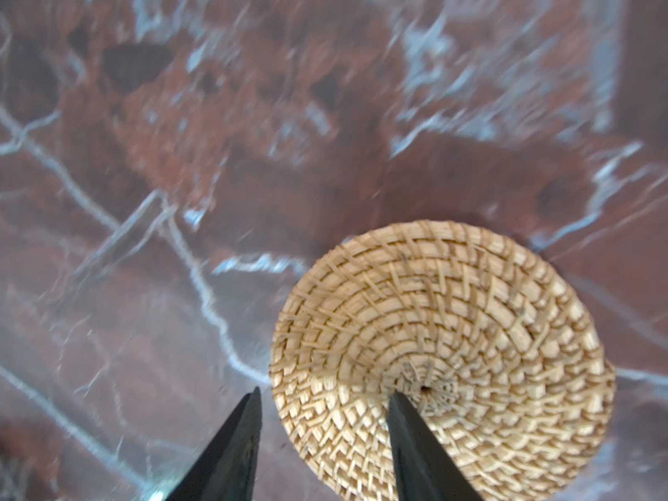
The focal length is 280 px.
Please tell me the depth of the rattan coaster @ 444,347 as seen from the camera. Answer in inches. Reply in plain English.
Measured from the camera, the rattan coaster @ 444,347 is 4 inches away.
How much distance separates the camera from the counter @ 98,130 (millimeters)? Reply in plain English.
Along the camera's viewing axis, the counter @ 98,130 is 100 millimeters out.
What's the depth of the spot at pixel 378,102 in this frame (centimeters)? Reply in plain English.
The camera sees the spot at pixel 378,102 at a depth of 8 centimeters.
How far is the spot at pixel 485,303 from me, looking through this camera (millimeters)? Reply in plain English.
From the lens, the spot at pixel 485,303 is about 84 millimeters away.
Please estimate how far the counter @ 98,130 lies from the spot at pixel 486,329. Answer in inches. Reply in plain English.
The segment joining the counter @ 98,130 and the spot at pixel 486,329 has a length of 6 inches.
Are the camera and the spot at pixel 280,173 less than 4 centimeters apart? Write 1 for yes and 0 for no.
0
